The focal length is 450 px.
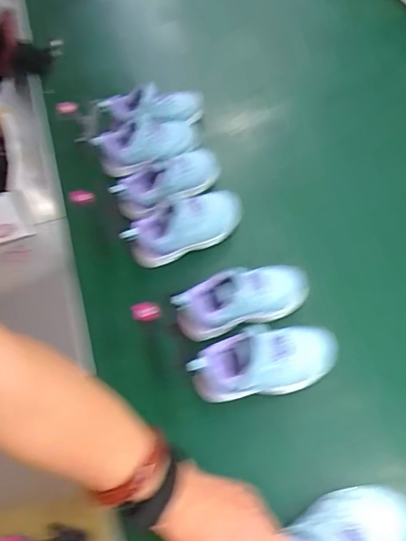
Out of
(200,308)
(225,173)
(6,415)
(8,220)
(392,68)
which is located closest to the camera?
(6,415)

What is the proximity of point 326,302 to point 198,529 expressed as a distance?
0.549 metres

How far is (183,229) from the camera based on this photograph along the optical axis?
1.978 ft

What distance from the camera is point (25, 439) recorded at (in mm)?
301

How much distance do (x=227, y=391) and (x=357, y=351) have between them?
15.71 inches

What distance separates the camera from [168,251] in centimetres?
61.7

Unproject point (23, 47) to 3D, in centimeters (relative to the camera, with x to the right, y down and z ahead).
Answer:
(-33.4, -41.5, 84.2)

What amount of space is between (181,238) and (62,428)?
13.40 inches

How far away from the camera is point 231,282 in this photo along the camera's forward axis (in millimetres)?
553

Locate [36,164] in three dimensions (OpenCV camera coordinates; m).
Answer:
(-0.266, -0.169, 0.720)

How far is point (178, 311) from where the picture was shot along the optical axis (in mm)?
536

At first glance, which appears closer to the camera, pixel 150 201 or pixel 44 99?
pixel 150 201

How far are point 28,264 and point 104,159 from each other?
20.2cm

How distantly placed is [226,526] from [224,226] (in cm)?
37.6

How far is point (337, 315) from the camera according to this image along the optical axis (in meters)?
0.811

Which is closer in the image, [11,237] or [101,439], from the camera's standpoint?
[101,439]

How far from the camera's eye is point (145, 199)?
654mm

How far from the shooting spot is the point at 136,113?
719 millimetres

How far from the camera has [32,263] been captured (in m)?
0.685

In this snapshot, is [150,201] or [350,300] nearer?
[150,201]

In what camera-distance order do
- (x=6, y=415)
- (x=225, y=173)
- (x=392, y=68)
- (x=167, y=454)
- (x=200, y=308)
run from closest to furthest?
(x=6, y=415) → (x=167, y=454) → (x=200, y=308) → (x=225, y=173) → (x=392, y=68)

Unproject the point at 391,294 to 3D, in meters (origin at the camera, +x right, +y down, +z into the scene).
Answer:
(0.329, 0.041, 0.782)

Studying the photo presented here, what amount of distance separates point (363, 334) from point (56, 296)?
532 millimetres
